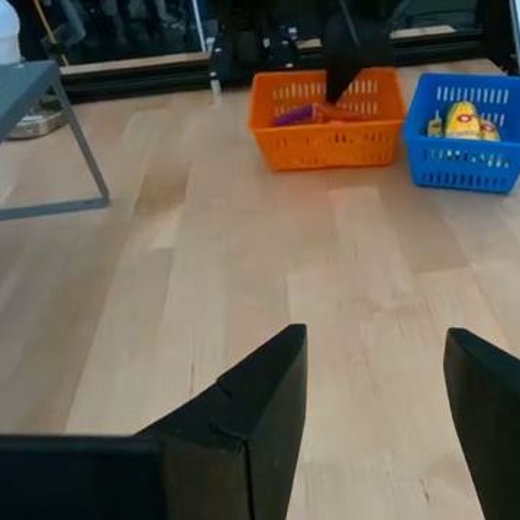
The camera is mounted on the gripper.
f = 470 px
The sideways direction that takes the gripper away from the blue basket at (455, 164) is left.
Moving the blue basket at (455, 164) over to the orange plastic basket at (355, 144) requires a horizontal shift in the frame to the left.
